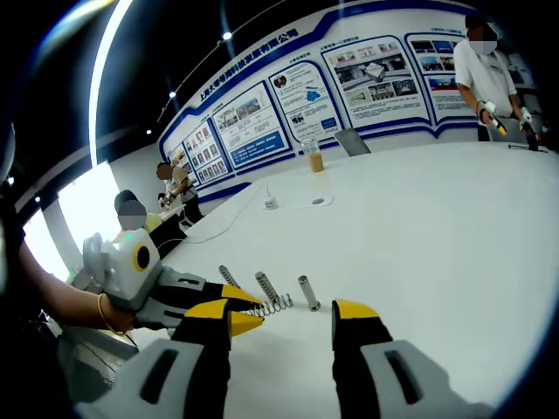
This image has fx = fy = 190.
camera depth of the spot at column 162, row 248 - 65 centimeters
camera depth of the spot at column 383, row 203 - 39 centimeters
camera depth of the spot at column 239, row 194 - 116 centimeters
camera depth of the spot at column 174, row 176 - 228 centimeters
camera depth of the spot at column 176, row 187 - 233 centimeters
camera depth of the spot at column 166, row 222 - 67 centimeters
